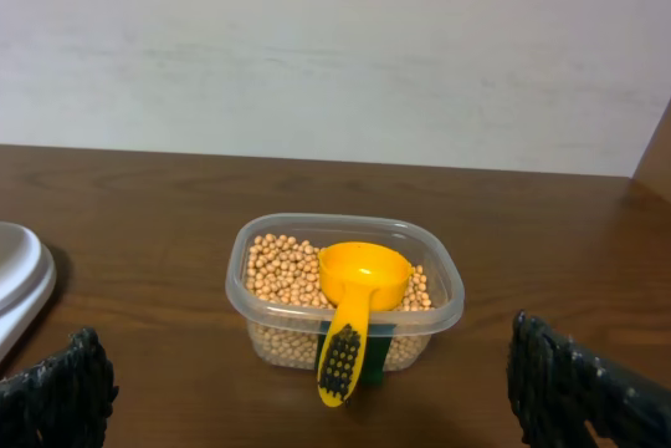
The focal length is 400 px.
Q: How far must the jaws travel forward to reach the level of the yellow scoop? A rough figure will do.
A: 190 mm
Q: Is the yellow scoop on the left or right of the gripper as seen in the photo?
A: Right
